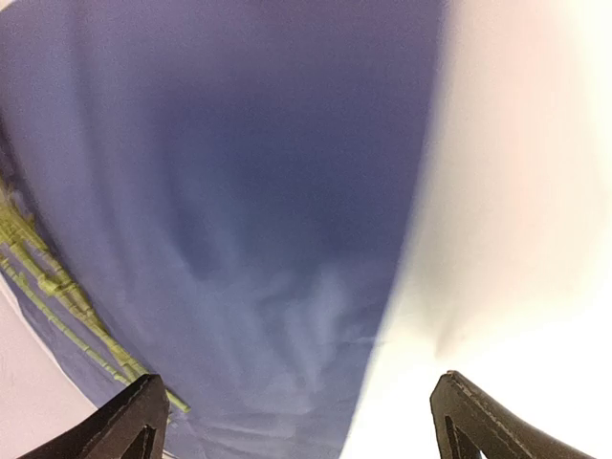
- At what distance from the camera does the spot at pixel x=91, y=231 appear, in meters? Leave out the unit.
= 0.154
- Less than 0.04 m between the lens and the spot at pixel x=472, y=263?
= No
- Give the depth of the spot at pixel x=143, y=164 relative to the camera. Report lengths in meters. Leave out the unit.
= 0.111
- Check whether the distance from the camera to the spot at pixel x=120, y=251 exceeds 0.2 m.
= No
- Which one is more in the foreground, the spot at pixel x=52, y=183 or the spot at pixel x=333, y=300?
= spot at pixel x=333, y=300
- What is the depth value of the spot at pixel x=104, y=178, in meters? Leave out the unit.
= 0.126
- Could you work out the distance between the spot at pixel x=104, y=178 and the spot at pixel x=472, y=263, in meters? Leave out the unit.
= 0.143
